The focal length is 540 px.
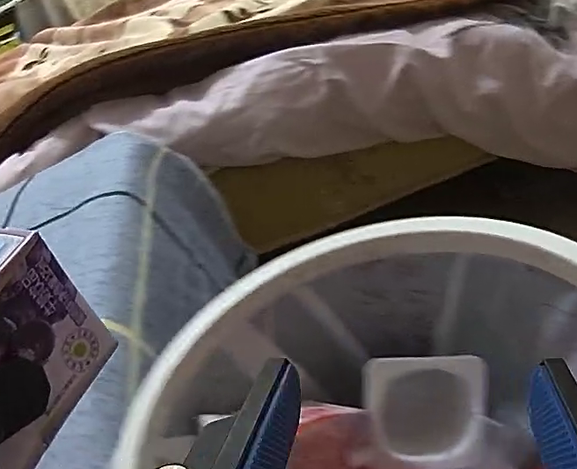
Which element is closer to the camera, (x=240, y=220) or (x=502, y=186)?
(x=240, y=220)

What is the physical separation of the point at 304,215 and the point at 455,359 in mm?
506

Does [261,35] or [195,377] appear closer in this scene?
[195,377]

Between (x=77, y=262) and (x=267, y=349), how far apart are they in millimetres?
162

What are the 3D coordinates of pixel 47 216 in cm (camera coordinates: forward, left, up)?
(44.1, 21.2, 1.5)

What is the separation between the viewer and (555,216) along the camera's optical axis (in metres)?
0.945

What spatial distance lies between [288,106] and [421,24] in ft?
0.712

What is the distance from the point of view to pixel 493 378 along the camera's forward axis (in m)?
0.283

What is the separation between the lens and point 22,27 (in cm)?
220.6

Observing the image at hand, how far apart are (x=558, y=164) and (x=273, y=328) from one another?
0.633 metres

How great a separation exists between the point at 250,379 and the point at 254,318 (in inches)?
1.32

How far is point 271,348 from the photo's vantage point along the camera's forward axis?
28.8 cm

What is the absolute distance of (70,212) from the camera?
433 millimetres

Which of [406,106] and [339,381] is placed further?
[406,106]

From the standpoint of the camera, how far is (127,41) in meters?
1.234

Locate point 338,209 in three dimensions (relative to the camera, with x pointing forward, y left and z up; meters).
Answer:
(0.764, -0.070, 0.035)

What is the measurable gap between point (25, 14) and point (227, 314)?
8.500 ft

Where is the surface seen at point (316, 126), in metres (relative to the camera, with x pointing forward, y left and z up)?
(0.671, -0.032, 0.135)

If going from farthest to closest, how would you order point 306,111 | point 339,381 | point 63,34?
point 63,34
point 306,111
point 339,381

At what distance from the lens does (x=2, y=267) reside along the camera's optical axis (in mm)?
143

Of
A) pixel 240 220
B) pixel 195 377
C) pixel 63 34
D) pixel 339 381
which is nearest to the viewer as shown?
pixel 195 377

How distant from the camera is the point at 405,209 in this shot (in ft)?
2.791

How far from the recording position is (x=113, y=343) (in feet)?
0.586
